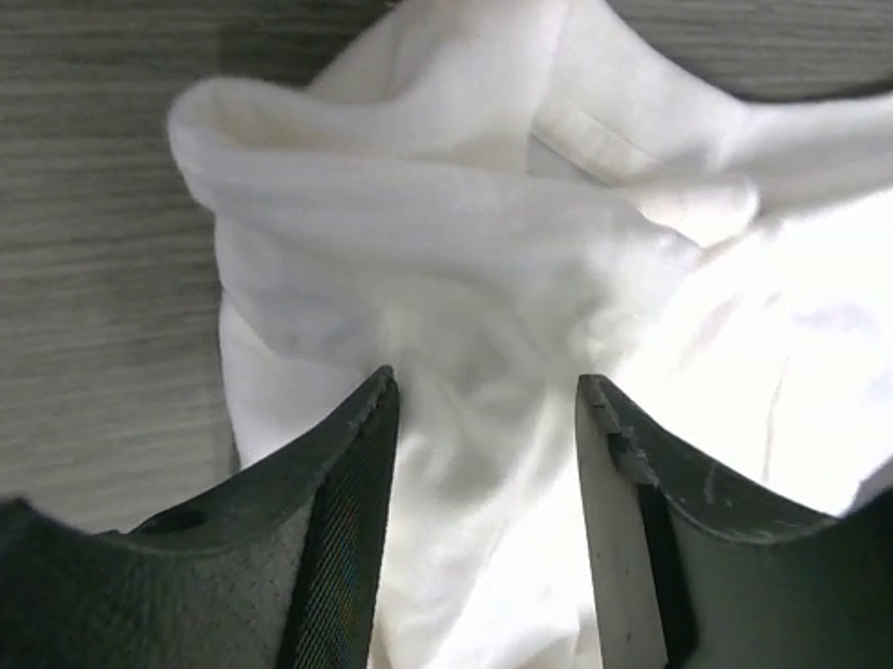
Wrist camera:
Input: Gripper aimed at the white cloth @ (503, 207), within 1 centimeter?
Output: no
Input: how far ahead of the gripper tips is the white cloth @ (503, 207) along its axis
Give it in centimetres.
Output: 1.9 centimeters
